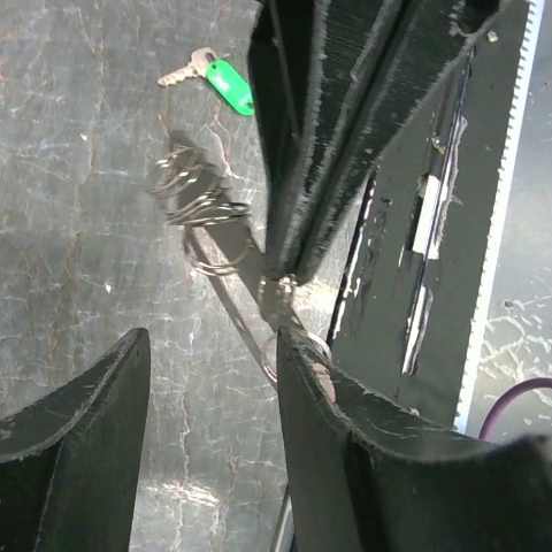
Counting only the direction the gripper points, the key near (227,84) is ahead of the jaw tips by twenty-seven centimetres.
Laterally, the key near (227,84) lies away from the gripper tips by one centimetre to the right.
